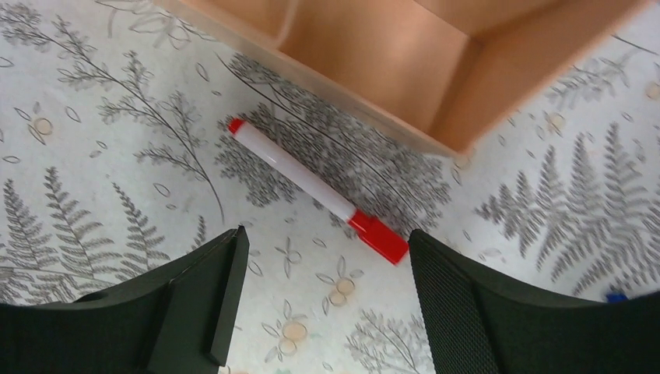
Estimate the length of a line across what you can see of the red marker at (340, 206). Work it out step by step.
True size ≈ 10.4 cm
Endpoints: (232, 121), (403, 256)
Apparent size = √((403 - 232)² + (256 - 121)²) = 218 px
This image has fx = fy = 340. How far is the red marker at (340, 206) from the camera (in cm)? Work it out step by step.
Depth = focal length · true size / apparent size = 340 · 10.4 / 218 = 16.2 cm
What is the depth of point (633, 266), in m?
0.19
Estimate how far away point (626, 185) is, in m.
0.18
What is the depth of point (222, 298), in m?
0.11
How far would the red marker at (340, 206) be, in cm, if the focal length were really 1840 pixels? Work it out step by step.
Depth = focal length · true size / apparent size = 1840 · 10.4 / 218 = 87.8 cm
